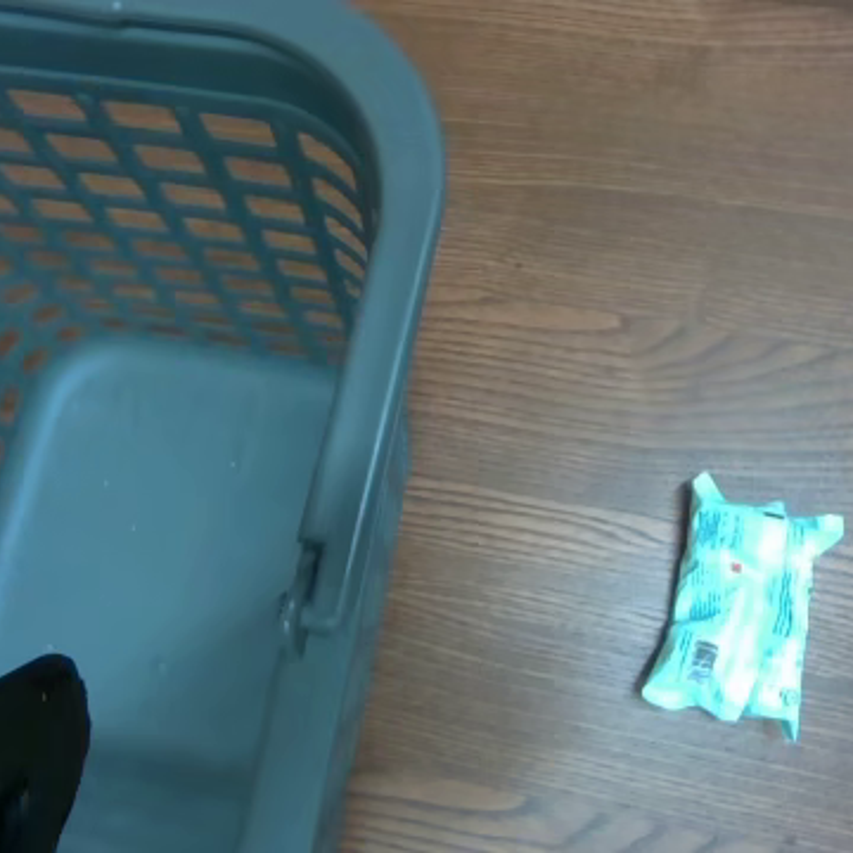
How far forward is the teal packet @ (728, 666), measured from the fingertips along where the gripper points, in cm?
23.3 centimetres
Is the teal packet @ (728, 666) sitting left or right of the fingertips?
right
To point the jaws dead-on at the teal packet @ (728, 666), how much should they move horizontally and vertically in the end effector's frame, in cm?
right by 12.8 centimetres, then down by 21.4 centimetres
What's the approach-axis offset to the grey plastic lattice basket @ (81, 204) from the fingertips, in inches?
10.1 inches
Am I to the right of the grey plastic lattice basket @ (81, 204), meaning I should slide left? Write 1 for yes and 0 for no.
1
